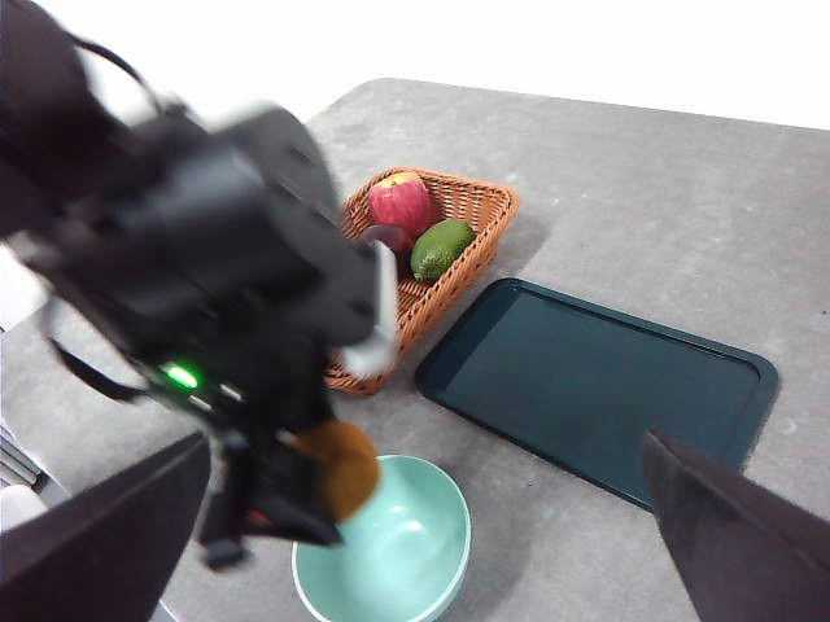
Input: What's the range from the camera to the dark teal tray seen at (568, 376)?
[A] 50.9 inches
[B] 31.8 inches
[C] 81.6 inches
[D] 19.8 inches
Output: [D] 19.8 inches
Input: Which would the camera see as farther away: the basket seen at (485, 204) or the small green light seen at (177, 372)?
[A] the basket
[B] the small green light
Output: [A] the basket
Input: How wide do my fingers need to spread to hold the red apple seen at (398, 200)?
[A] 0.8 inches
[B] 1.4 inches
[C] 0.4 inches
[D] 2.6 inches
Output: [D] 2.6 inches
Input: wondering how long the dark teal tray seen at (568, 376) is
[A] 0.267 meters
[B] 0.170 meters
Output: [A] 0.267 meters
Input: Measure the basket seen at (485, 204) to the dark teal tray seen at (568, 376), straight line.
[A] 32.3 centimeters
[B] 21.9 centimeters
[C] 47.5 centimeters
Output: [B] 21.9 centimeters
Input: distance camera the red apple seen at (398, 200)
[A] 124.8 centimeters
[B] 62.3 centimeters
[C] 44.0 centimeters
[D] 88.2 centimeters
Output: [B] 62.3 centimeters
